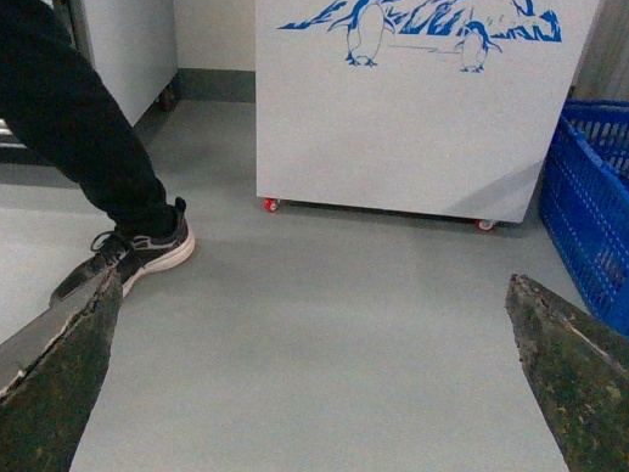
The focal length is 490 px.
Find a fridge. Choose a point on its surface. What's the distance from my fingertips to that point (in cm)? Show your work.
Where the fingertips would meet: pixel (312, 289), depth ~ 10.2 cm
Fridge: pixel (425, 15), depth ~ 76.1 cm
Forward = object depth - fingertip depth = 76.1 - 10.2 = 65.9 cm
Right of the fingertips ~ 23.6 cm
Down from the fingertips ~ -29.1 cm
Total distance = sqrt(forward**2 + right**2 + down**2) = sqrt(65.9**2 + 23.6**2 + (-29.1)**2) = 75.8 cm
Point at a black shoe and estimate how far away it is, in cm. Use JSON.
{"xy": [136, 256], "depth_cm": 83.8}
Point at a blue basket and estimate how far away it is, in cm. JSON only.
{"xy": [601, 185], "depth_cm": 76.3}
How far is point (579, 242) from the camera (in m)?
0.825
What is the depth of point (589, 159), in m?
0.792
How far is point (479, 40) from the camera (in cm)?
76.5
